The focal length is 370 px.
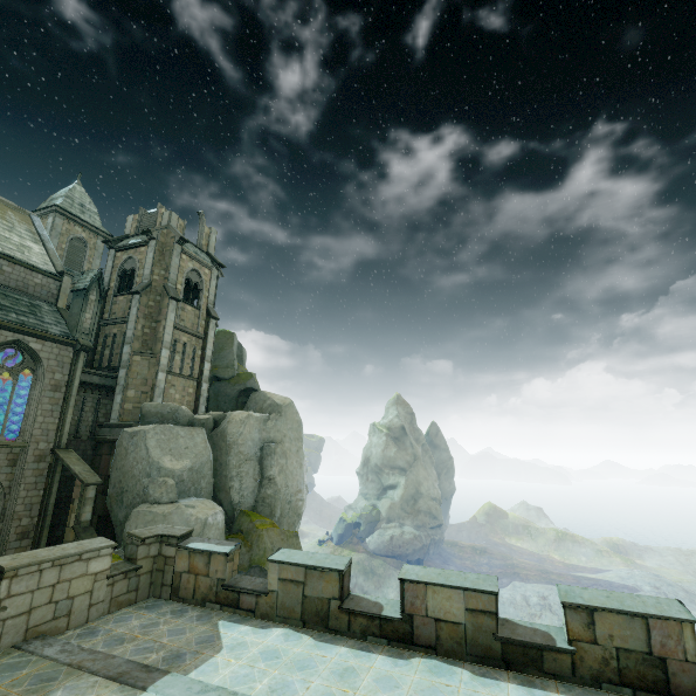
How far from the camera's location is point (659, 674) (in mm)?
6974

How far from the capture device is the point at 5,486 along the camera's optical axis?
19693mm

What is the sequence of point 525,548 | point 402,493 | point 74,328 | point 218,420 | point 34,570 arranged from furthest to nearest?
1. point 525,548
2. point 402,493
3. point 218,420
4. point 74,328
5. point 34,570

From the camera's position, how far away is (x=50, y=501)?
818 inches

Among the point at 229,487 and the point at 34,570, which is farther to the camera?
the point at 229,487

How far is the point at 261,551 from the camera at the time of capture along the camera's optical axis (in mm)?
21805

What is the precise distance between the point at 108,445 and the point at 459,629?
23.4 m

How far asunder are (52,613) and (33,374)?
17.0 m

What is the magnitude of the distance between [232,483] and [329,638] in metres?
17.2

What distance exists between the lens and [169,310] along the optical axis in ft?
88.6

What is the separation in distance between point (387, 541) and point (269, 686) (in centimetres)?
5705

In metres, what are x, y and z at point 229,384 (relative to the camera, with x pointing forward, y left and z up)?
(32.62, 10.19, -3.24)

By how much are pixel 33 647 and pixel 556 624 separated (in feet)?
191

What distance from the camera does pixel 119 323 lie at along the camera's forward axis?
27.3 meters

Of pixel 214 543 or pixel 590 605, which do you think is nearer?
pixel 590 605

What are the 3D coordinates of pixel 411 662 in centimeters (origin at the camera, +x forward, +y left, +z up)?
(810, -142, -703)

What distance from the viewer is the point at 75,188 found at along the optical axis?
39133mm

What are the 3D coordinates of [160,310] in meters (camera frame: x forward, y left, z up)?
(27.18, 13.35, 2.60)

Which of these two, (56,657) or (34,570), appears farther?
(34,570)

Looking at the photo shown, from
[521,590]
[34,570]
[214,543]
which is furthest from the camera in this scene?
[521,590]

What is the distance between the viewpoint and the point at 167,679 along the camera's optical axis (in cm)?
717

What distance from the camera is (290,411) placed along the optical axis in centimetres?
3103

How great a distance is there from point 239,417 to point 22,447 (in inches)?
458
